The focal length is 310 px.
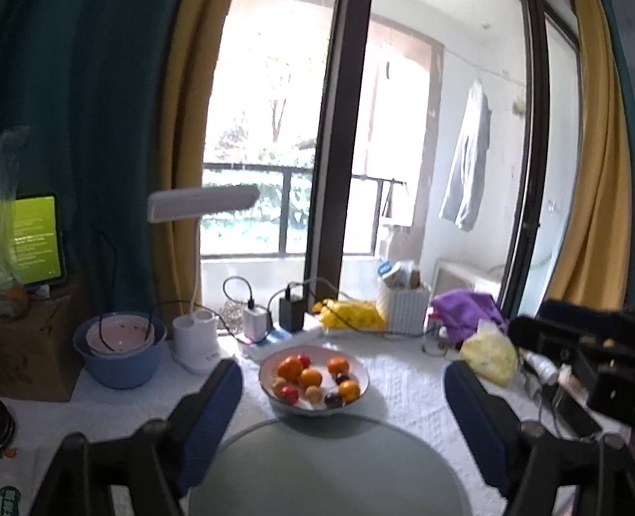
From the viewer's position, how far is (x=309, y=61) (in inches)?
24.97

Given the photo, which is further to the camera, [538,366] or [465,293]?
[465,293]

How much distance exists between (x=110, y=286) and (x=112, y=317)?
0.086 meters

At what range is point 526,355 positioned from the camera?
1.649ft

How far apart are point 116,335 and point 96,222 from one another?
0.218 metres

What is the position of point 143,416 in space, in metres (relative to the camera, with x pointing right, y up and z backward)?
(-0.254, -0.217, -0.354)

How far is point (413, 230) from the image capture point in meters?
2.347

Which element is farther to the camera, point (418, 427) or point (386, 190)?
point (386, 190)

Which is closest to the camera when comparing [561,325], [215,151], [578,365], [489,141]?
[578,365]

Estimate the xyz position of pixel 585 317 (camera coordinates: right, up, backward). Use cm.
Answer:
(16.5, -3.3, -13.8)

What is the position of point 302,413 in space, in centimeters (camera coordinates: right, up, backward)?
(-2.3, -21.2, -39.1)

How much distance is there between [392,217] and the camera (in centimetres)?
224.0

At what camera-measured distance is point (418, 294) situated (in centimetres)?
64.1

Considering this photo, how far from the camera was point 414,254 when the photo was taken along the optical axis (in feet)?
7.867

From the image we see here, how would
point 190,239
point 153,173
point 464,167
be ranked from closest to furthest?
point 153,173 → point 190,239 → point 464,167

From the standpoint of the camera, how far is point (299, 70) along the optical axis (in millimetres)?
635

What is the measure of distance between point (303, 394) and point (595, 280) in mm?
1119

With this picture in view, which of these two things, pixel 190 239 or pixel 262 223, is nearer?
pixel 190 239

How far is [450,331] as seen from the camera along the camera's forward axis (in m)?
0.621

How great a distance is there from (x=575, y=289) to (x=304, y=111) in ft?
3.661

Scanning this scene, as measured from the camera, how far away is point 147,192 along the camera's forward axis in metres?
0.457

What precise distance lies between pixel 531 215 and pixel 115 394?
1344mm

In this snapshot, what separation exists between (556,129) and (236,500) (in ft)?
6.353
